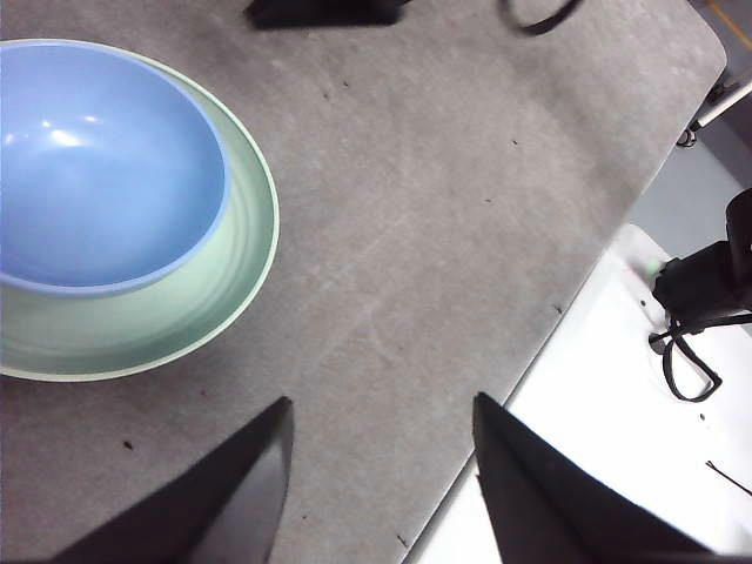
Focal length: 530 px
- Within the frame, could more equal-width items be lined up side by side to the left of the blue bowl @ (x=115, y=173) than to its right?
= no
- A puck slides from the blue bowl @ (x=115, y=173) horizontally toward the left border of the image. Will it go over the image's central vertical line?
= no
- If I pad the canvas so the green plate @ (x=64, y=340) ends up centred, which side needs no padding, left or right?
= right
